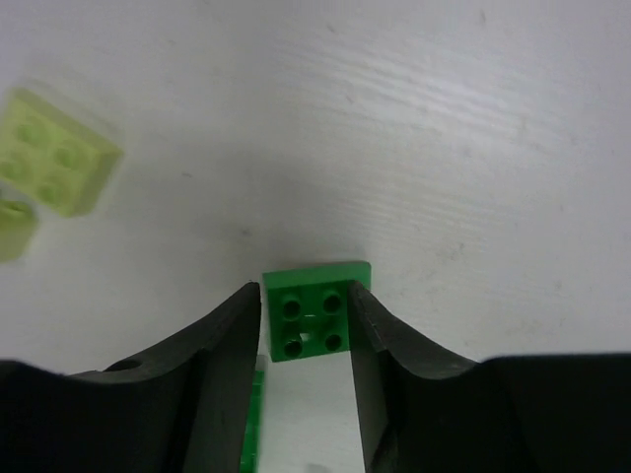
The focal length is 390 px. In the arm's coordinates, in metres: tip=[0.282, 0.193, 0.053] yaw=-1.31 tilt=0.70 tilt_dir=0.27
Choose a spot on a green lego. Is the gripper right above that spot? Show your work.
Green lego: pixel (308, 315)
Spot straight below the gripper: (303, 289)
Error right in the picture ≈ 0.002 m
Error up in the picture ≈ -0.011 m
Picture right, in the arm's axes = (cos(yaw), sin(yaw)) = (cos(-1.31), sin(-1.31)) = (0.258, -0.966)
Picture up, in the arm's axes = (-sin(yaw), cos(yaw)) = (0.966, 0.258)
Move = error right × picture right + error up × picture up = 0.002 × (0.258, -0.966) + (-0.011) × (0.966, 0.258) = (-0.010, -0.005) m
Goal = tip + move = (0.282, 0.193) + (-0.010, -0.005) = (0.272, 0.188) m
Distance to move = √((-0.010)² + (-0.005)²) = 0.011 m
Lined up (within 0.02 m)? 0.011 < 0.02, so yes
